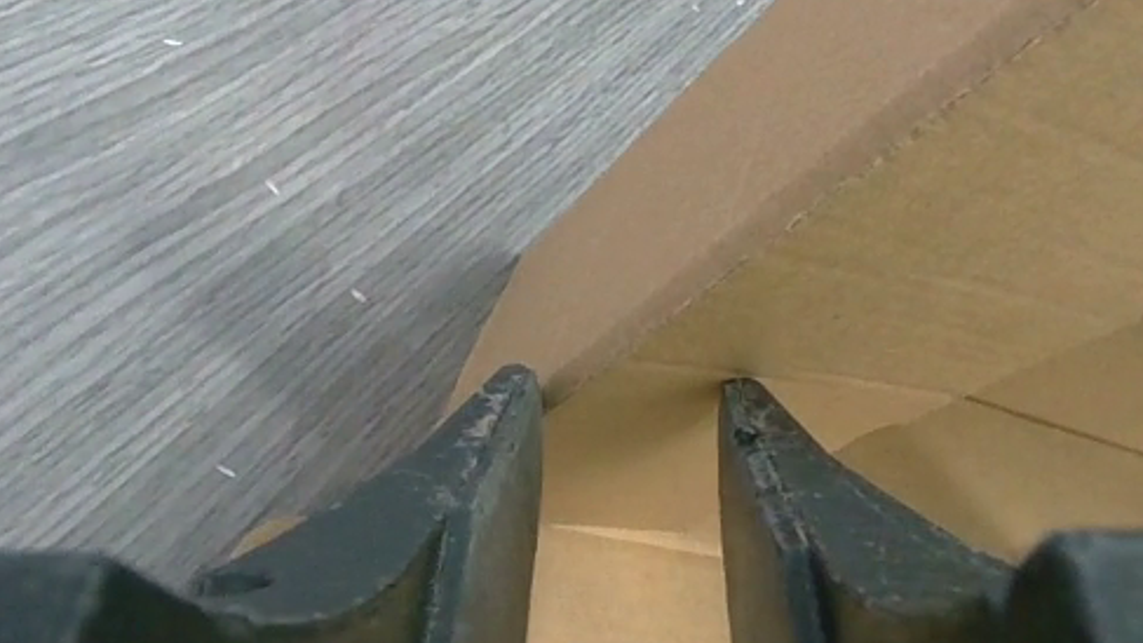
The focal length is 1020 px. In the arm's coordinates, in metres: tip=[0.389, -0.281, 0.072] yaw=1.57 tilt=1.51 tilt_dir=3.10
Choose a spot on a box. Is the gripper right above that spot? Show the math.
Box: pixel (1130, 195)
Going straight down, the gripper lands at: (625, 393)
Error right in the image ≈ 0.022 m
Error up in the image ≈ -0.003 m
Image right, in the arm's axes = (cos(yaw), sin(yaw)) = (cos(1.57), sin(1.57)) = (0.001, 1.000)
Image up, in the arm's axes = (-sin(yaw), cos(yaw)) = (-1.000, 0.001)
Move = error right × image right + error up × image up = 0.022 × (0.001, 1.000) + (-0.003) × (-1.000, 0.001) = (0.003, 0.022) m
Target = tip + move = (0.389, -0.281) + (0.003, 0.022) = (0.392, -0.259) m
Length of the move = √(0.003² + 0.022²) = 0.022 m
Lined up (within 0.02 m)? 0.022 ≥ 0.02, so no
